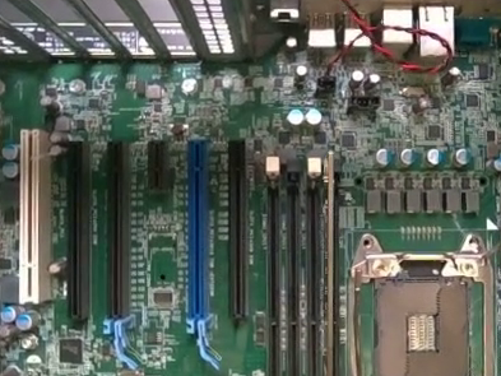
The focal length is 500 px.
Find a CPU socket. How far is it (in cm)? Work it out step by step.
Position in the image: (421, 332)
Endpoints: (347, 332), (493, 334)
Size in the image = sqrt((493 - 347)^2 + (334 - 332)^2) = 146 px
Real size: about 7.9 cm
Depth = focal length * real size / size in the image = 500 * 7.9 / 146 = 27.1 cm
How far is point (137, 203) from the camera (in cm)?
26.3
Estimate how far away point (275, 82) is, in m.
0.27
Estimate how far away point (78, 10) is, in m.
0.20
